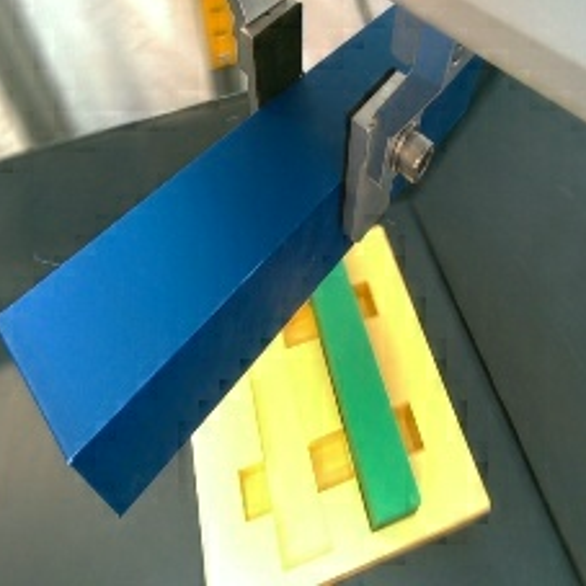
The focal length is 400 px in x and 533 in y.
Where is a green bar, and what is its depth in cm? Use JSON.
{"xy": [391, 494], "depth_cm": 30.4}
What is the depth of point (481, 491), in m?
0.327
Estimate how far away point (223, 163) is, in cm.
14.1
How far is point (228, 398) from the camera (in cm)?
36.9
